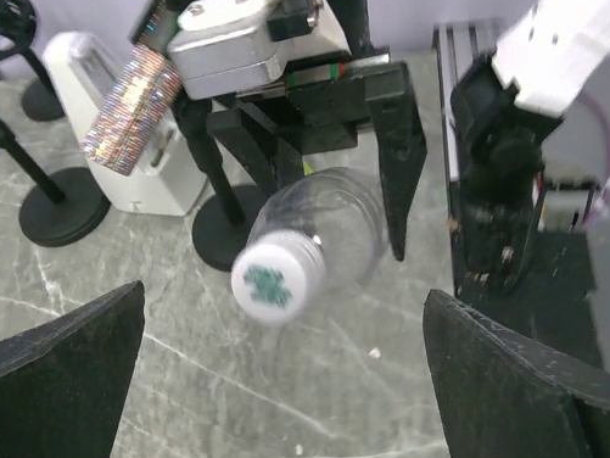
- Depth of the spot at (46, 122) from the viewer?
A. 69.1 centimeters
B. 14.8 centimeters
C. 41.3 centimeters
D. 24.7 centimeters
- A
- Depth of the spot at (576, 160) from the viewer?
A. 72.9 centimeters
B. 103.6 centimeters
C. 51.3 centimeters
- C
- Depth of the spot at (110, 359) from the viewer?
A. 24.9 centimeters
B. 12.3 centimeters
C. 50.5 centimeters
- B
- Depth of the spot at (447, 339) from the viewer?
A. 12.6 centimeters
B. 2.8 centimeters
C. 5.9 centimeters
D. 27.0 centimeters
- A
